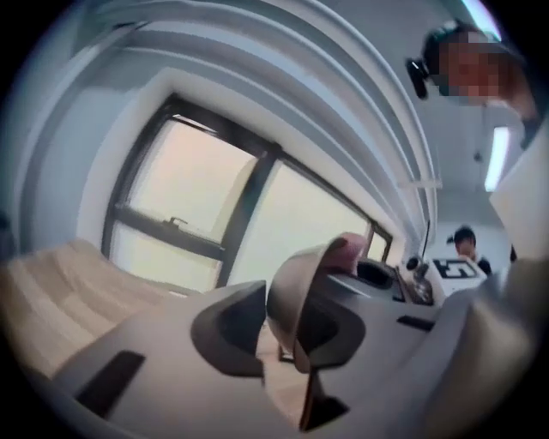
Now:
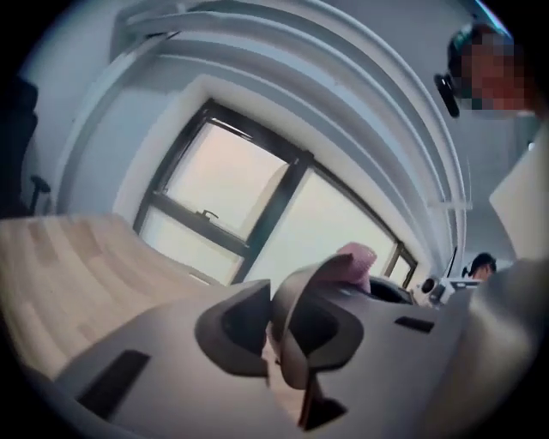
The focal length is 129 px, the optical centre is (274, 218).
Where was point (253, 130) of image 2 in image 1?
[218, 125]
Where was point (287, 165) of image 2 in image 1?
[255, 159]
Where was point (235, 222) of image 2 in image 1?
[206, 225]
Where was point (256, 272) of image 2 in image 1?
[237, 274]
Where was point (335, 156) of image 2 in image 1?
[304, 146]
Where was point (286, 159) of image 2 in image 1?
[253, 153]
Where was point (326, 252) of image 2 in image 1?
[304, 242]
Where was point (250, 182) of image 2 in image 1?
[217, 180]
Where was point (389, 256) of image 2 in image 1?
[365, 238]
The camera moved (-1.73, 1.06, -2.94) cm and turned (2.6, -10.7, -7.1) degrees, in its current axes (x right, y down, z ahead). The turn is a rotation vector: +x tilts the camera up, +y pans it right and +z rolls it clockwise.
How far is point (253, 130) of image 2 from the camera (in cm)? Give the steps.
Match in image 1: (218, 125)
Lens distortion: too large to triangulate
Depth ≈ 85.9 cm
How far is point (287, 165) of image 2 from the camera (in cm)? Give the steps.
Match in image 1: (255, 159)
Lens distortion: small
Without the rotation = (255, 159) rotated by (-2.6, 10.7, 7.1) degrees = (286, 166)
Shift in x = 286 - 287 = -1 px, too small to triangulate
Depth ≈ 94.8 cm
